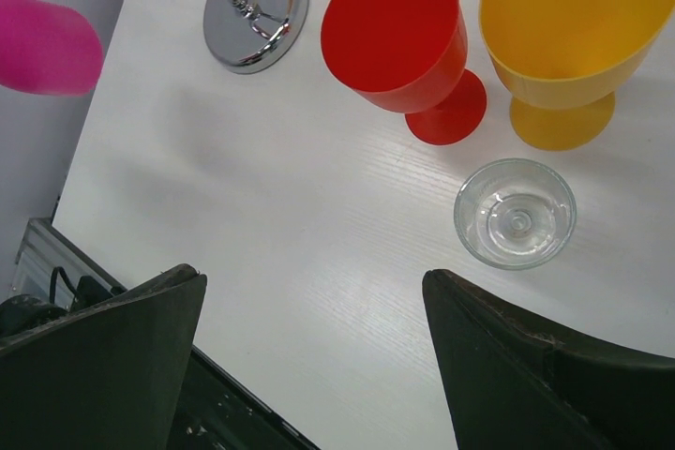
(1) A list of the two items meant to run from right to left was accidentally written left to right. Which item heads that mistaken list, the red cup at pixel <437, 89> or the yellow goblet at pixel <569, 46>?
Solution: the red cup
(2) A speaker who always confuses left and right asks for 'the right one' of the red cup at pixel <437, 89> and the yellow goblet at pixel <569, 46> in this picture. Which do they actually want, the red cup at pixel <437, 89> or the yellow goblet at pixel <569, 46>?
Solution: the red cup
